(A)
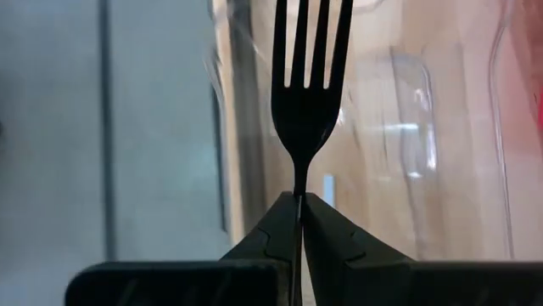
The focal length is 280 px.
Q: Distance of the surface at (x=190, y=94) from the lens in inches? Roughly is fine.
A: 50
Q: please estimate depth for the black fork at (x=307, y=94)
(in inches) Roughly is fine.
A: 4
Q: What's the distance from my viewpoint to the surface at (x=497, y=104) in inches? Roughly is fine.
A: 9
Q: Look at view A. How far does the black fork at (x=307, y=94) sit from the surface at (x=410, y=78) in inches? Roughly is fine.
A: 7
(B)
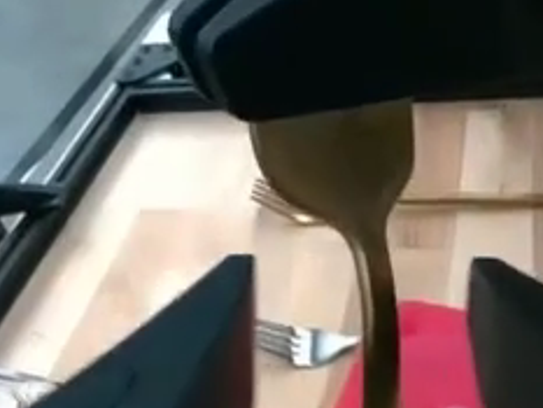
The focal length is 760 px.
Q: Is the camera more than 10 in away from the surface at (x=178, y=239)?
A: Yes.
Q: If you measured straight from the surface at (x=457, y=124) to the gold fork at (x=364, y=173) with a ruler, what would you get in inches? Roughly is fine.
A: 17
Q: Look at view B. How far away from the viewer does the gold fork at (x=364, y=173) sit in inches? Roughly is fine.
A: 4
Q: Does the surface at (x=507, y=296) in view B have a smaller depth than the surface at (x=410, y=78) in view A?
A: Yes.
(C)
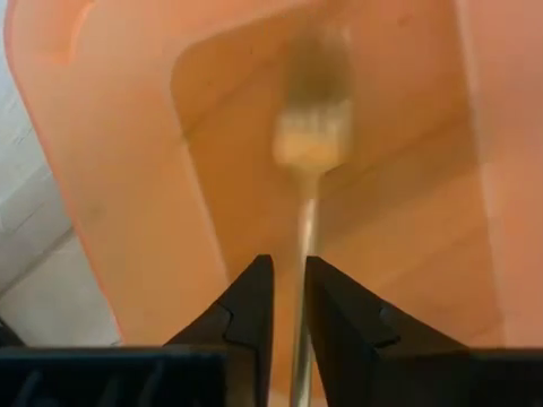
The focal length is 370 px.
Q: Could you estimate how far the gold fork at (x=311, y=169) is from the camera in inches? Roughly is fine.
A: 6
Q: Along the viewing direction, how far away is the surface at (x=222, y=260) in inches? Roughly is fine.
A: 6
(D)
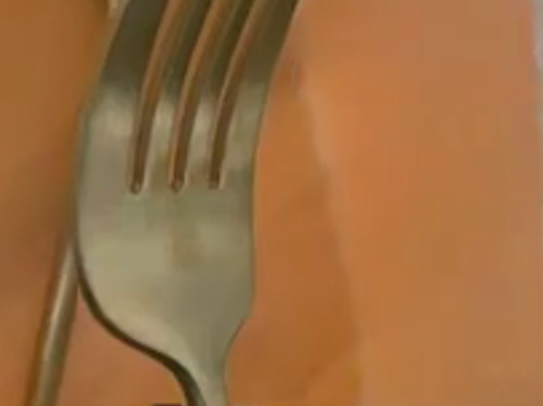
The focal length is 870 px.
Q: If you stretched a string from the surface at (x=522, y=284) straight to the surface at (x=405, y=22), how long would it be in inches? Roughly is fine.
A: 3
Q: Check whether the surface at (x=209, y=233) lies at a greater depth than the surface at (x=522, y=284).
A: No.
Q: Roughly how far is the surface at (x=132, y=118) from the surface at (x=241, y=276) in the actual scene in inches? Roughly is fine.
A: 1
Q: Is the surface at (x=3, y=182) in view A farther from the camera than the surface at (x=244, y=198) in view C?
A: Yes.
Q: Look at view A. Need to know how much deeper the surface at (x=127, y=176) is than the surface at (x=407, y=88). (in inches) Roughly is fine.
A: 44
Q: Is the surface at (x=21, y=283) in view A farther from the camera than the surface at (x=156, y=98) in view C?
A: Yes.
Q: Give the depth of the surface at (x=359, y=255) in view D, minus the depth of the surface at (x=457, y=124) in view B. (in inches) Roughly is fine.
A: -13
